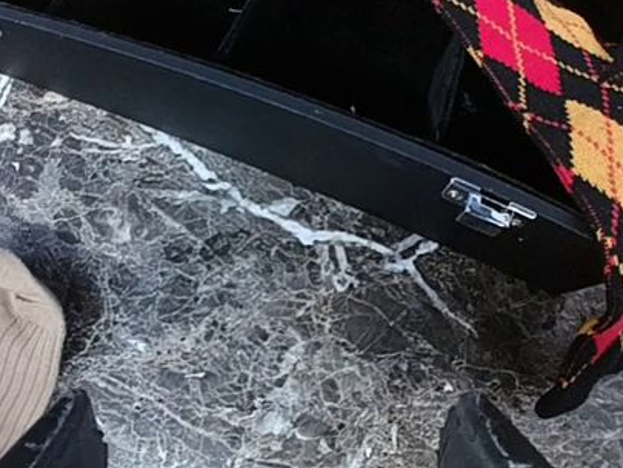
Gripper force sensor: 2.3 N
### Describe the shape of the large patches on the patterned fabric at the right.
The large patches are diamond-shaped.

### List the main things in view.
In view are an open black case with a metal latch, an argyle sock, a beige ribbed fabric item, a marbled surface and two dark gripper tips.

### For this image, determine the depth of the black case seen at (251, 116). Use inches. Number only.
7.2

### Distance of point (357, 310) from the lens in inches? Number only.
9.0

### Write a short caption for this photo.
A patterned sock hangs over the edge of a black case on a dark marbled surface.

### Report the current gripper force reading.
2.3 N

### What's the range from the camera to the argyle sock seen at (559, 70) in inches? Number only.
7.5

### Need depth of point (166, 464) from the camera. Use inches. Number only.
8.3

